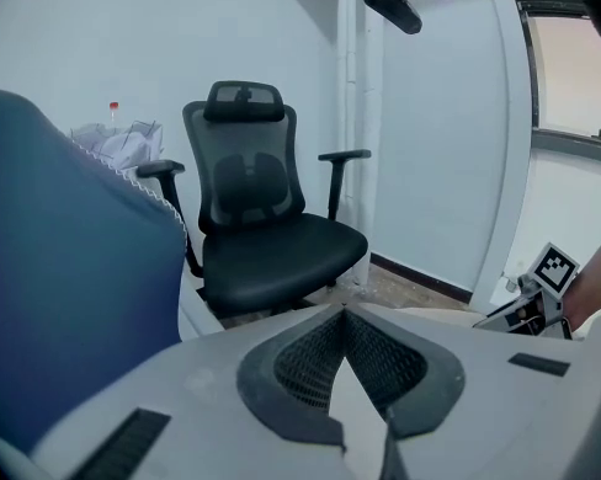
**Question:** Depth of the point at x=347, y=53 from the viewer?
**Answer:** ~60.2 centimeters.

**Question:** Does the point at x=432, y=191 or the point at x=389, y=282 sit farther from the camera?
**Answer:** The point at x=389, y=282.

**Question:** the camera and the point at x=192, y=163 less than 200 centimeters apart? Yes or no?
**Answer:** Yes.

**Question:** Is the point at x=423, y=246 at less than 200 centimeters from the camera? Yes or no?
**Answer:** Yes.

